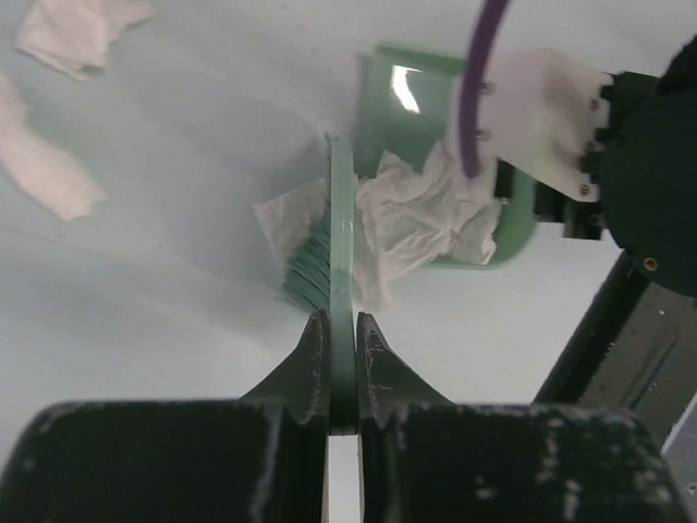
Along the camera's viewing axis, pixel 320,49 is 10.7 inches out.
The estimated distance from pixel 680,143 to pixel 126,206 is 10.7 inches.
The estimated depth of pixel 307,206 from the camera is 10.8 inches.
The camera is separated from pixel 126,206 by 10.3 inches.
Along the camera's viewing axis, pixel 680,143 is 4.2 inches out.
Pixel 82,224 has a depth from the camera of 10.2 inches.
